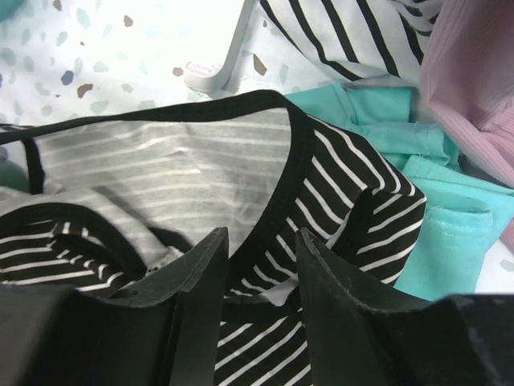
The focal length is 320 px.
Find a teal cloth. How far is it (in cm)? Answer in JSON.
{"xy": [470, 211], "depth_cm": 17.8}
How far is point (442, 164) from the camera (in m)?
0.190
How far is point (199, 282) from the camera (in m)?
0.085
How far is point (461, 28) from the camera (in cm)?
8.4
